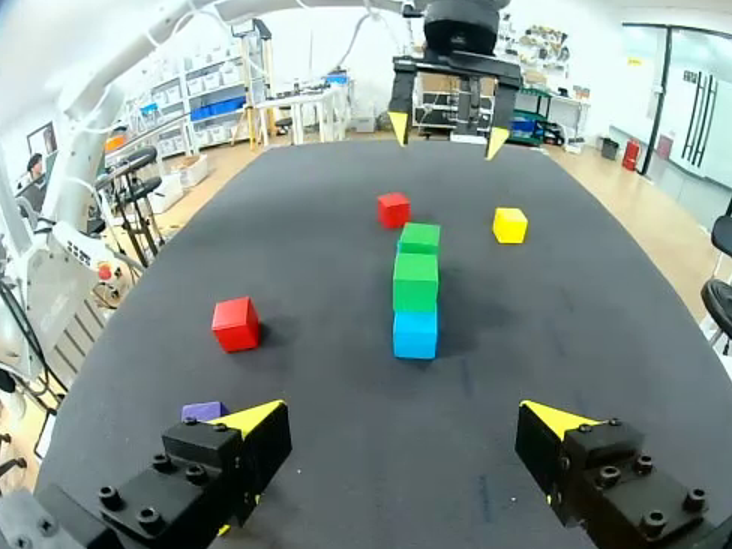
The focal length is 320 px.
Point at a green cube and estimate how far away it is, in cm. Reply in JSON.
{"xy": [416, 269], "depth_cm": 21.5}
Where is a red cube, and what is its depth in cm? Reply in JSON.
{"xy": [236, 320], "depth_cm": 21.2}
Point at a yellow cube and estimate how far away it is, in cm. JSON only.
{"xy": [510, 227], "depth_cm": 34.3}
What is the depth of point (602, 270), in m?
0.32
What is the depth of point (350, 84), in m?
3.33
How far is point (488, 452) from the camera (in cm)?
17.8
